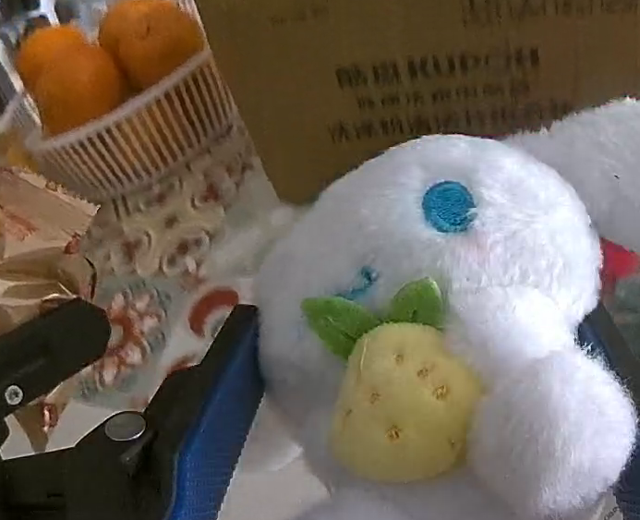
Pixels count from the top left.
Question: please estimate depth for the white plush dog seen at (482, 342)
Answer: about 8 cm

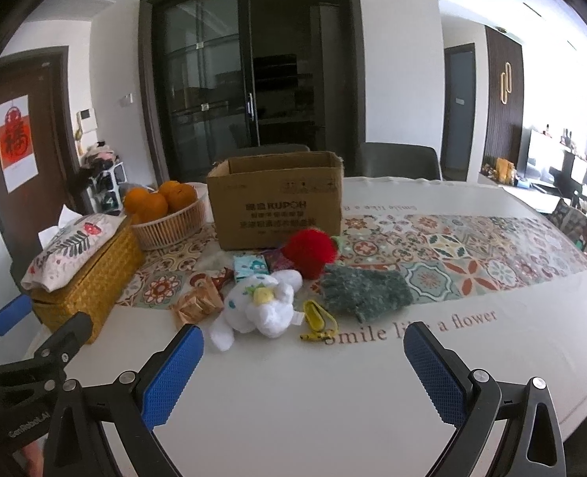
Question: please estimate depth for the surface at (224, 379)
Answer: about 24 cm

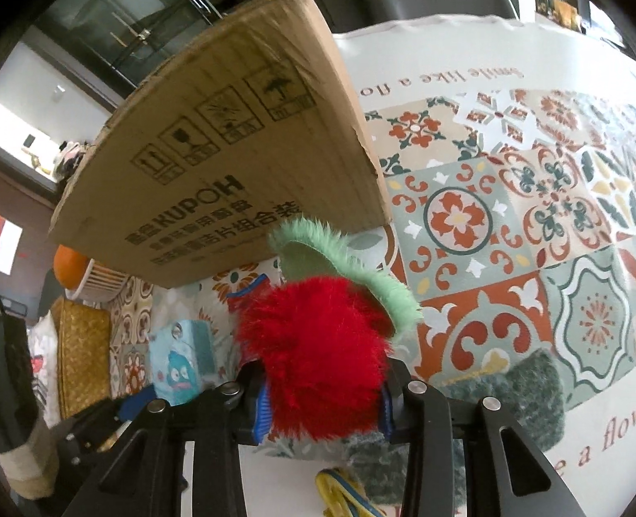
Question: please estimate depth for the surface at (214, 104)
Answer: about 7 cm

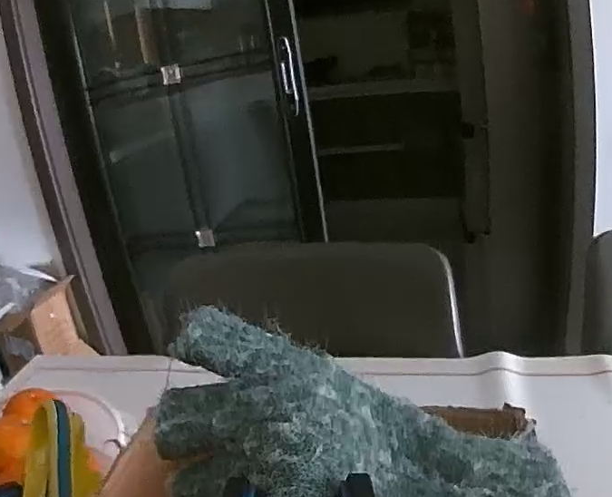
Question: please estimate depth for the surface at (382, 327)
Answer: about 64 cm

